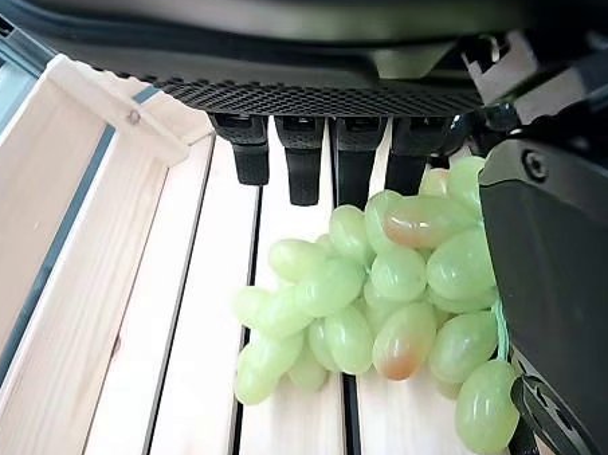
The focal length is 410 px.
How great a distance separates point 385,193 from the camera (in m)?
0.15

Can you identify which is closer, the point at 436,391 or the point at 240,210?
the point at 436,391

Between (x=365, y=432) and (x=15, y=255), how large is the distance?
0.27m

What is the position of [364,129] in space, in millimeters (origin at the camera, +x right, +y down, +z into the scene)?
(18, -29, 120)

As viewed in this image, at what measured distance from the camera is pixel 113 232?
0.36m

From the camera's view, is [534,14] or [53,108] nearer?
[534,14]

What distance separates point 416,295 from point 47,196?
306 mm

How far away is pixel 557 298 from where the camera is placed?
0.07 meters

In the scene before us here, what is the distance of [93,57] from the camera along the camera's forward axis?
6.2cm

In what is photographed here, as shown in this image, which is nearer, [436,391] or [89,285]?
[436,391]

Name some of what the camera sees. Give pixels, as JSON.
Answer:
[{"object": "green grapes", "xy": [389, 302]}]

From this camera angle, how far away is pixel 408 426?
164mm

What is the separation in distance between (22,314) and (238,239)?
15.5cm

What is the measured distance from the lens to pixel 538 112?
0.06m

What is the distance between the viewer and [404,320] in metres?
0.16

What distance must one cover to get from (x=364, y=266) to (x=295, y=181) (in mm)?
52

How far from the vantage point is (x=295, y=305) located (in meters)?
0.17

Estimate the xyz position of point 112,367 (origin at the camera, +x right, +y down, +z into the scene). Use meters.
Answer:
(-0.141, 0.103, 0.304)
